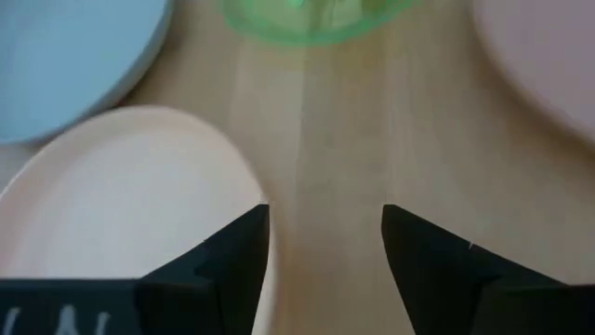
To get the light blue plate located at column 81, row 45 centred in the shot as soon as possible, should the camera turn right or left? -> left
Because of the light blue plate located at column 81, row 45, which side of the frame is the safe lane, right or left? -> right
